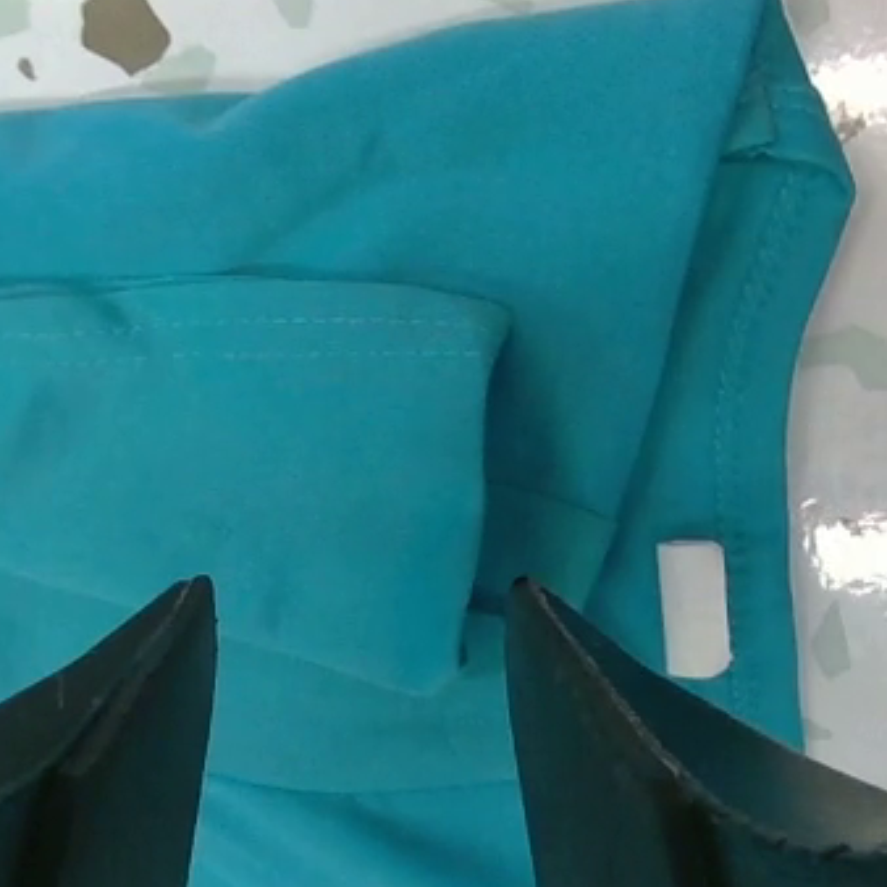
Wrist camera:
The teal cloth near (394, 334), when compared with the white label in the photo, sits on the left.
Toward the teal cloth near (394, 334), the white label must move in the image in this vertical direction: up.
